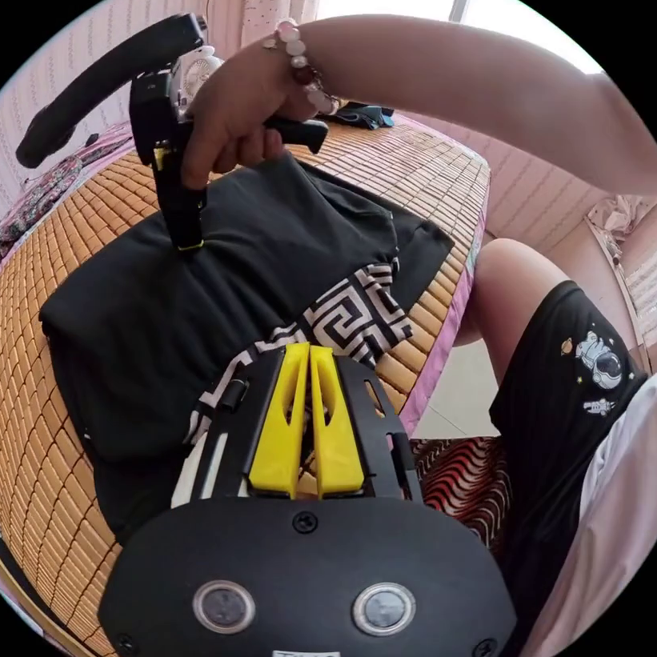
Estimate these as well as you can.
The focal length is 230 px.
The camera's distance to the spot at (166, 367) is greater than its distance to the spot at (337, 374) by forty-four millimetres.
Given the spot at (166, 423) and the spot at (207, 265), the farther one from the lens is the spot at (207, 265).
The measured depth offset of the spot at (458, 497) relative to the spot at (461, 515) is twenty-seven millimetres.
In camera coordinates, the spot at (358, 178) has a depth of three hundred fourteen millimetres.
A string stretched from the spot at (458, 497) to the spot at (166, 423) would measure three hundred sixteen millimetres.
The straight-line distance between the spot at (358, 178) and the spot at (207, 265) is two hundred seventy-one millimetres.
